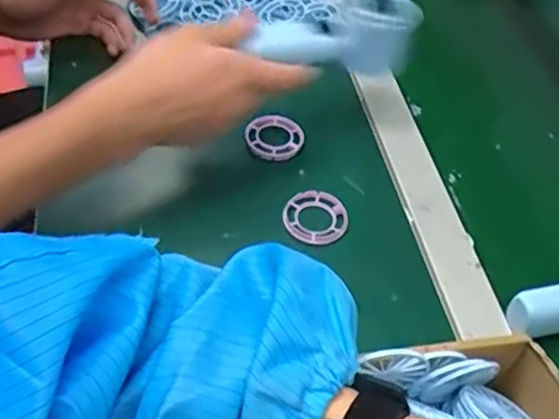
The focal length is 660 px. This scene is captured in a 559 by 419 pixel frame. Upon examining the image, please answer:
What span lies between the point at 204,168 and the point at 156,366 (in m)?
0.348

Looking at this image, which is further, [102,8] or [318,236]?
[102,8]

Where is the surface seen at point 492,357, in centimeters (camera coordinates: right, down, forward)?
(12.5, 8.7, 39.0)

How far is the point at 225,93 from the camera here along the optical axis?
501 millimetres

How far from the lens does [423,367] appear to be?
379 millimetres

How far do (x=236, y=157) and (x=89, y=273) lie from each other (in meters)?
0.354

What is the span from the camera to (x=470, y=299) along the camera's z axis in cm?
51.2

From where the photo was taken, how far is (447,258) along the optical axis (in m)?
0.534

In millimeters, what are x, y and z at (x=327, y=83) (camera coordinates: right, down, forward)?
(46, -122, 641)

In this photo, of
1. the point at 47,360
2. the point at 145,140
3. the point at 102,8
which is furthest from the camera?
the point at 102,8

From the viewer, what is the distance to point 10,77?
1174 millimetres

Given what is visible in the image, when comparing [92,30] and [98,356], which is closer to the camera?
[98,356]

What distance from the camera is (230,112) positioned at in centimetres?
52.6

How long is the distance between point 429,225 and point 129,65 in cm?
27.3

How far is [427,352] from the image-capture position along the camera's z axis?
378 mm

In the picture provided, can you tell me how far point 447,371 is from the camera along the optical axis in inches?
15.08

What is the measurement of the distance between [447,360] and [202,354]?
169 mm

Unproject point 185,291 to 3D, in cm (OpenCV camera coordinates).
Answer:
(-4.3, 3.8, 30.7)

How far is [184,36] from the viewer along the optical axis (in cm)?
49.6

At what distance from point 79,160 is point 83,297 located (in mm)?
255

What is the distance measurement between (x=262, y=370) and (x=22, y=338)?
96 millimetres

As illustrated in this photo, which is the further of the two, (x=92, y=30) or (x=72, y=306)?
(x=92, y=30)

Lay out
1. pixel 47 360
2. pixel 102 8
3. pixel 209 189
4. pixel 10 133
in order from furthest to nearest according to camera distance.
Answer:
pixel 102 8, pixel 209 189, pixel 10 133, pixel 47 360
